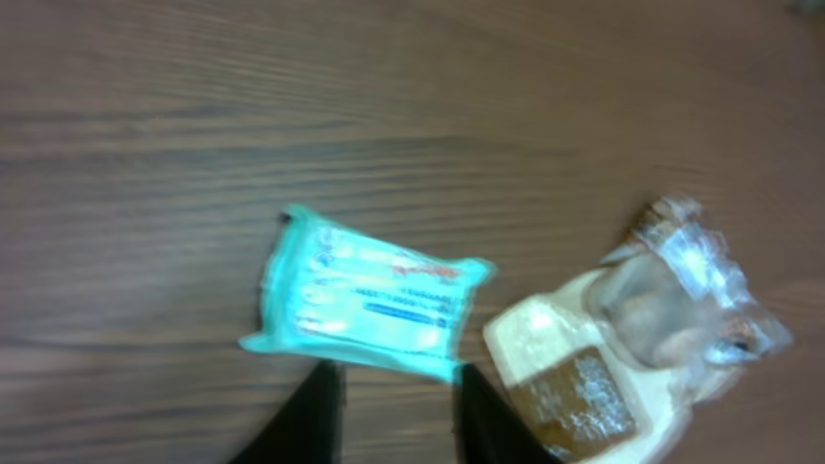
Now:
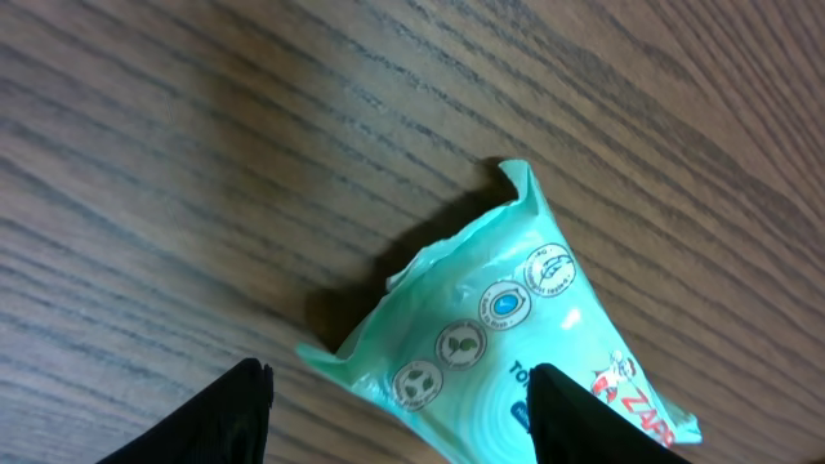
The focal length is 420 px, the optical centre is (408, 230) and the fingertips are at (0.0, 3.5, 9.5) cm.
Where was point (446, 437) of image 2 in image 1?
[342, 339]
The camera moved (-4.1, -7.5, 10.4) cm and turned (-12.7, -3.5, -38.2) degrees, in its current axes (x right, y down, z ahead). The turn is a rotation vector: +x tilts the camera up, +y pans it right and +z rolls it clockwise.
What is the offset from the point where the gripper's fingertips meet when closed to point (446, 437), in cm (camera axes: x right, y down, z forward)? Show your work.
Same point in image 1: (342, 339)
Lens distortion: small
Corrected for the turn = (342, 339) rotated by (12.7, 3.5, 38.2) degrees = (345, 196)
Parallax in y = 196 - 437 = -241 px
Pixels from centre = 196 - 230 = -34 px
Depth = (focal length × move down - pixels from centre × move ahead) / parallax = (420 × (-7.5) - (-34) × 10.4) / (-241) = (-3150 - (-353.6)) / (-241) = -2796.4 / (-241) = 11.6 cm
Right of the camera = (x - centre x) × depth / focal length = (446 - 408) × 11.6 / 420 = 1.0 cm
Down from the camera = (y - centre y) × depth / focal length = (437 - 230) × 11.6 / 420 = 5.7 cm
Offset = (right, down, depth) - fingertips = (1.0, 5.7, 11.6) - (0.0, 3.5, 9.5) = (1.0, 2.2, 2.1) cm
Between the fingers? no
